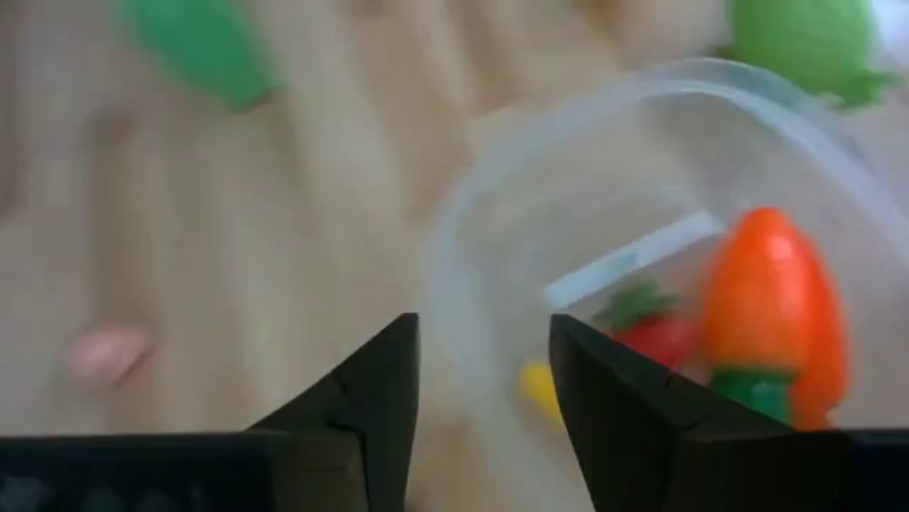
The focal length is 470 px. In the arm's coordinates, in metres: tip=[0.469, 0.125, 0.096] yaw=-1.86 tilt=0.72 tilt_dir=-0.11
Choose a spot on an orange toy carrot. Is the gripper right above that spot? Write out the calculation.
Orange toy carrot: at (763, 307)
Spot straight below the gripper: (512, 377)
Gap right in the image ≈ 0.090 m
Gap up in the image ≈ 0.019 m
Image right, in the arm's axes = (cos(yaw), sin(yaw)) = (cos(-1.86), sin(-1.86)) = (-0.285, -0.958)
Image up, in the arm's axes = (-sin(yaw), cos(yaw)) = (0.958, -0.285)
Move = gap right · image right + gap up · image up = 0.090 · (-0.285, -0.958) + 0.019 · (0.958, -0.285) = (-0.007, -0.092) m
Goal = tip + move = (0.469, 0.125) + (-0.007, -0.092) = (0.462, 0.033) m
Length of the move = √((-0.007)² + (-0.092)²) = 0.092 m
Lined up (within 0.02 m)? 0.092 ≥ 0.02, so no
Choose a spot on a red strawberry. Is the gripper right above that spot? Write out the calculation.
Red strawberry: at (656, 337)
Spot straight below the gripper: (512, 377)
Gap right in the image ≈ 0.058 m
Gap up in the image ≈ 0.012 m
Image right, in the arm's axes = (cos(yaw), sin(yaw)) = (cos(-1.86), sin(-1.86)) = (-0.285, -0.958)
Image up, in the arm's axes = (-sin(yaw), cos(yaw)) = (0.958, -0.285)
Move = gap right · image right + gap up · image up = 0.058 · (-0.285, -0.958) + 0.012 · (0.958, -0.285) = (-0.005, -0.059) m
Goal = tip + move = (0.469, 0.125) + (-0.005, -0.059) = (0.464, 0.066) m
Length of the move = √((-0.005)² + (-0.059)²) = 0.059 m
Lined up (within 0.02 m)? 0.059 ≥ 0.02, so no
